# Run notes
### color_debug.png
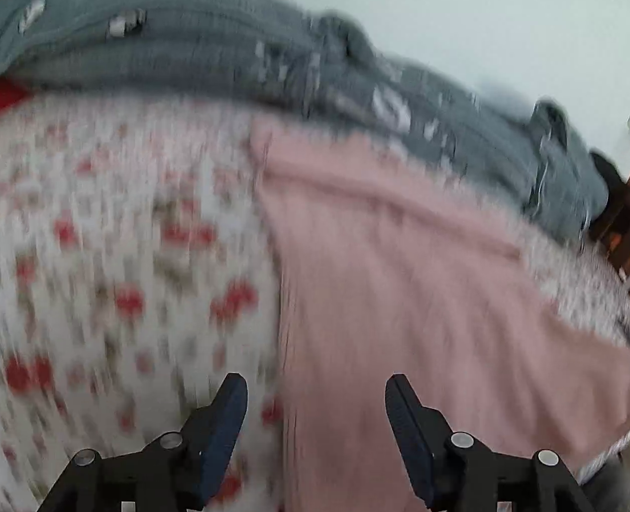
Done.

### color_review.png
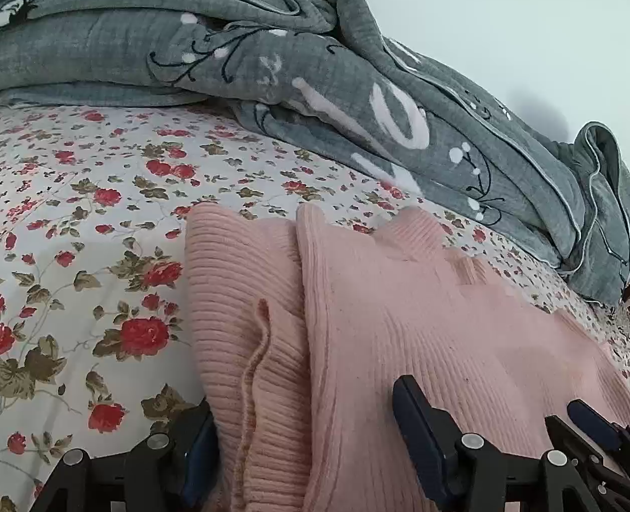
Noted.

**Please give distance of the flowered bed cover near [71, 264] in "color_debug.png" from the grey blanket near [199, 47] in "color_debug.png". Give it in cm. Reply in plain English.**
The Euclidean distance from the flowered bed cover near [71, 264] in "color_debug.png" to the grey blanket near [199, 47] in "color_debug.png" measures 44.3 centimeters.

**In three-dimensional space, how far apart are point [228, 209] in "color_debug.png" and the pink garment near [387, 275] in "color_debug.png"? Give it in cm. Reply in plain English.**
Point [228, 209] in "color_debug.png" and the pink garment near [387, 275] in "color_debug.png" are 13.6 centimeters apart.

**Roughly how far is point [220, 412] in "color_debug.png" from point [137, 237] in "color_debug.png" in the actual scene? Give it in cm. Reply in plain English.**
Point [137, 237] in "color_debug.png" lies at a distance from point [220, 412] in "color_debug.png" of about 15.1 centimeters.

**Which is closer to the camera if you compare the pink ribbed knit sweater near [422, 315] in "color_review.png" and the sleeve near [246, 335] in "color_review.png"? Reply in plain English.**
Between the pink ribbed knit sweater near [422, 315] in "color_review.png" and the sleeve near [246, 335] in "color_review.png", the one more in the foreground is the sleeve.

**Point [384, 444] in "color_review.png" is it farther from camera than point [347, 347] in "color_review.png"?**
no

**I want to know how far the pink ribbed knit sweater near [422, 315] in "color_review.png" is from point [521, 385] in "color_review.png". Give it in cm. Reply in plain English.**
Measured point to point, the pink ribbed knit sweater near [422, 315] in "color_review.png" and point [521, 385] in "color_review.png" are 8.4 centimeters apart.

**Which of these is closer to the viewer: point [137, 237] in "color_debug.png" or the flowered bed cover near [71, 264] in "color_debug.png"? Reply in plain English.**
Comparing point [137, 237] in "color_debug.png" with the flowered bed cover near [71, 264] in "color_debug.png", the nearer to the camera is the flowered bed cover near [71, 264] in "color_debug.png".

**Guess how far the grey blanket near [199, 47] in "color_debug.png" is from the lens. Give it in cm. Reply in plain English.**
The distance from the camera to the grey blanket near [199, 47] in "color_debug.png" is 41.0 centimeters.

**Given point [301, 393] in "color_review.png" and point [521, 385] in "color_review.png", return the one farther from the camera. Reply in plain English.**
Of point [301, 393] in "color_review.png" and point [521, 385] in "color_review.png", the one sitting further away is point [521, 385] in "color_review.png".

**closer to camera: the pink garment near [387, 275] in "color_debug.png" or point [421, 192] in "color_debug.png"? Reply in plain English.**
Of the pink garment near [387, 275] in "color_debug.png" and point [421, 192] in "color_debug.png", the camera is closer to the pink garment near [387, 275] in "color_debug.png".

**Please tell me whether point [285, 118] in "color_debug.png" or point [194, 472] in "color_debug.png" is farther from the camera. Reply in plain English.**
Between point [285, 118] in "color_debug.png" and point [194, 472] in "color_debug.png", the object deeper in the scene is point [285, 118] in "color_debug.png".

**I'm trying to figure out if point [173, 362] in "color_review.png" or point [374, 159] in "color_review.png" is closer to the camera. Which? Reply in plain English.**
Between point [173, 362] in "color_review.png" and point [374, 159] in "color_review.png", the one closer to the camera is point [173, 362] in "color_review.png".

